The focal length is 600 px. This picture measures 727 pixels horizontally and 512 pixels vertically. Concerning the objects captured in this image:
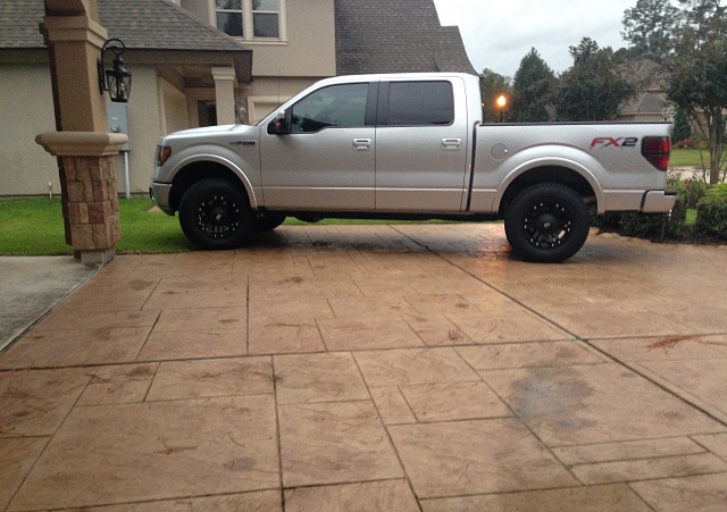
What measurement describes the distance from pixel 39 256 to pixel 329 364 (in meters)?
5.07

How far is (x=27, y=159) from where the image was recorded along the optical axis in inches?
535

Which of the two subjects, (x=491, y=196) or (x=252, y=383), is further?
(x=491, y=196)

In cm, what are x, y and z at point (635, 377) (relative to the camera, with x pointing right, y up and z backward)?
(167, -75, -368)

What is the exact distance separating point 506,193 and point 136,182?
983 centimetres

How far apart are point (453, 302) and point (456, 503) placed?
305cm

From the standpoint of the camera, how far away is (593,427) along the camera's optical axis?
120 inches

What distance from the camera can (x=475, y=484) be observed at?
100 inches

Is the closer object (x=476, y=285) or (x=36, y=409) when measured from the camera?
(x=36, y=409)

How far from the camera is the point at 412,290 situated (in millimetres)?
5828

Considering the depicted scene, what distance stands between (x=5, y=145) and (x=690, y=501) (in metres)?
15.0

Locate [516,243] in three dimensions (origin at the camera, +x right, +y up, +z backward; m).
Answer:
(1.82, 0.15, -7.11)

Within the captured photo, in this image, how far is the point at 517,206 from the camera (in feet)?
23.0

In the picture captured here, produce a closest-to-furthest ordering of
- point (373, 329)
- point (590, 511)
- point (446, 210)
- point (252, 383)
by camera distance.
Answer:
point (590, 511), point (252, 383), point (373, 329), point (446, 210)

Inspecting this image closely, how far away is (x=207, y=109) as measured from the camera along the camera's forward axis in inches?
776

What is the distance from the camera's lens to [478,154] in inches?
275

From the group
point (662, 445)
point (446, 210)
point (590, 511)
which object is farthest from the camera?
point (446, 210)

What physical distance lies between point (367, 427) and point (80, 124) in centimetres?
513

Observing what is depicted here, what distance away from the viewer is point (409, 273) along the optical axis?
21.6ft

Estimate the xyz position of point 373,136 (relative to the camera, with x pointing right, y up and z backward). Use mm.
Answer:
(116, 1428, -7164)

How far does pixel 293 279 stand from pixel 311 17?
12.9 metres

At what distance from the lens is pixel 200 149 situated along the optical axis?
24.4ft

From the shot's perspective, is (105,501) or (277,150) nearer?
(105,501)
